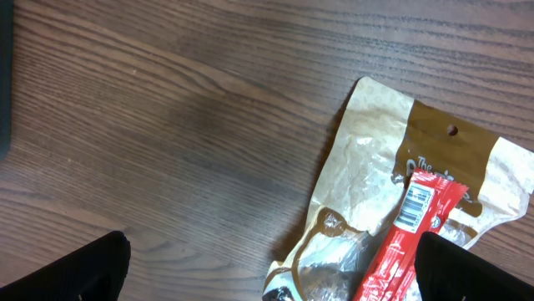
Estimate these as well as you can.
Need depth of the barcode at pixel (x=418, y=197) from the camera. 178 mm.
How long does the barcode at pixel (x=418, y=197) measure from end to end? Looks like 32 mm.
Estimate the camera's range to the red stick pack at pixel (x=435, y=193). The red stick pack at pixel (x=435, y=193) sits about 176 mm away.
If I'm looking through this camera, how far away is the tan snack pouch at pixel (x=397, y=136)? The camera is 194 mm from the tan snack pouch at pixel (x=397, y=136).
